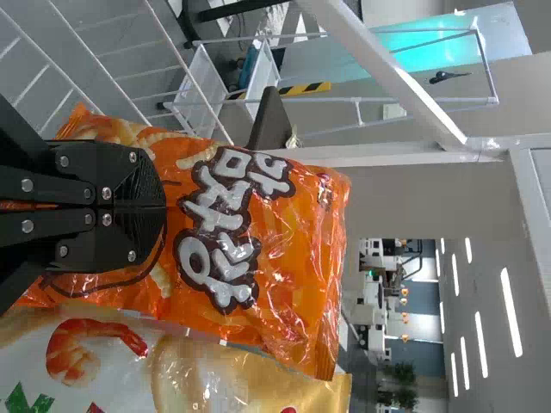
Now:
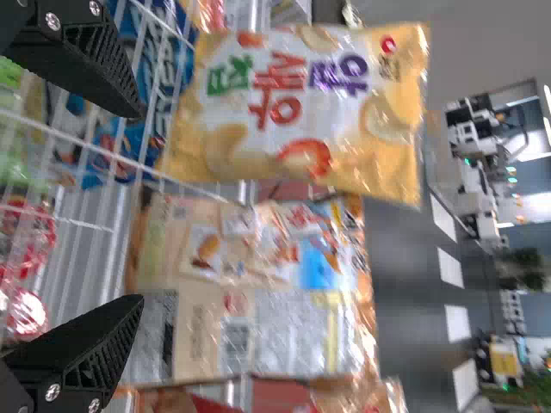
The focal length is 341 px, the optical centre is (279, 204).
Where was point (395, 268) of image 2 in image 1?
hidden
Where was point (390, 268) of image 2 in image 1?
hidden
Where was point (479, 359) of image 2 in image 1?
out of view
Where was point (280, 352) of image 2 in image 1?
out of view
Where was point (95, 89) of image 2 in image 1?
moved
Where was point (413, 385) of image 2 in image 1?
out of view
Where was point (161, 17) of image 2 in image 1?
out of view
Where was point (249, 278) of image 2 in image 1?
out of view
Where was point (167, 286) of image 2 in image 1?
out of view
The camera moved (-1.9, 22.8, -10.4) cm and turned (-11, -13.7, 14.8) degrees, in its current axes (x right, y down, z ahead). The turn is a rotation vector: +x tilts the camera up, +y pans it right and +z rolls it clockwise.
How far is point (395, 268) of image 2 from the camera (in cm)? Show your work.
Match in image 1: hidden, so can't triangulate
Depth ≈ 352.8 cm
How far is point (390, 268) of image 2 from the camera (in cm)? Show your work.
Match in image 1: hidden, so can't triangulate
Depth ≈ 341.8 cm
